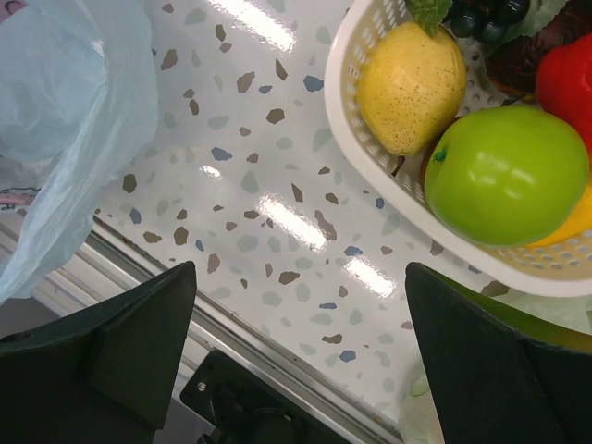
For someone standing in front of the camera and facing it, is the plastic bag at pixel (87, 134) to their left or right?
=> Right
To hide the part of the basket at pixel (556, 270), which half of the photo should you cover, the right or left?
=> Right
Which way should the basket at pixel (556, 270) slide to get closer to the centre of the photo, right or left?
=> Left
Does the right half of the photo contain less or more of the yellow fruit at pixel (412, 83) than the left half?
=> More
